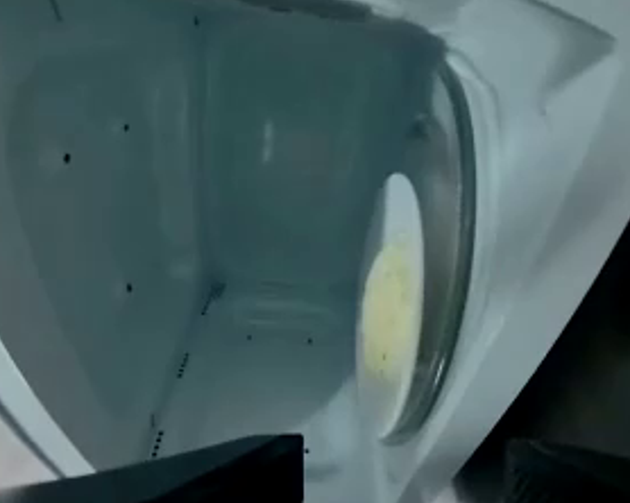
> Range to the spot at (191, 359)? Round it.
32 cm.
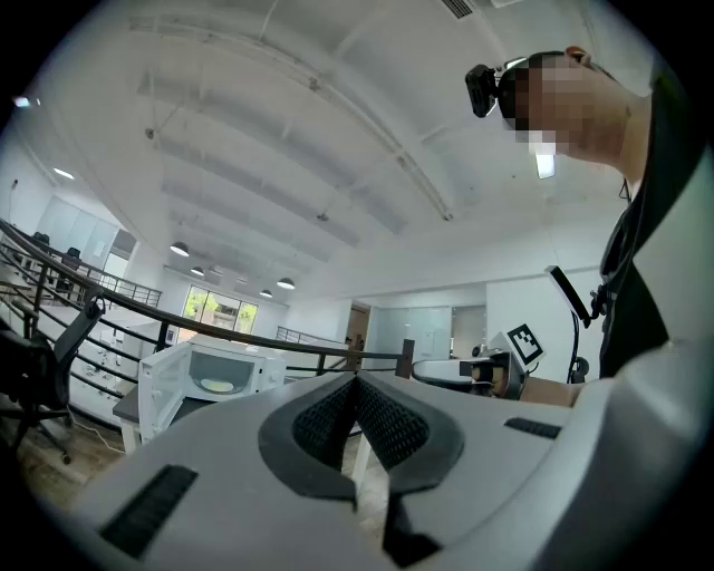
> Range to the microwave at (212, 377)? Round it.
66 cm.
